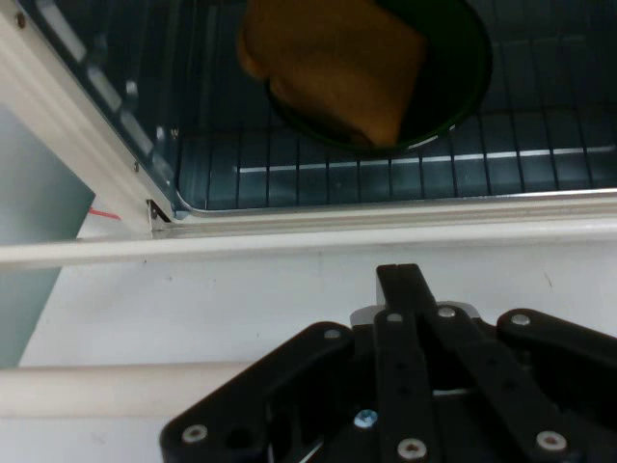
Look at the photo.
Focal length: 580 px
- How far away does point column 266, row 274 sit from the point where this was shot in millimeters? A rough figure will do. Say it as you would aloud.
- Four hundred seventy-four millimetres.
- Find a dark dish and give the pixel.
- column 453, row 88
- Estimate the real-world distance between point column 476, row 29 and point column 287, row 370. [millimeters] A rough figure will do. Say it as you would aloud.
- Three hundred thirty-three millimetres.
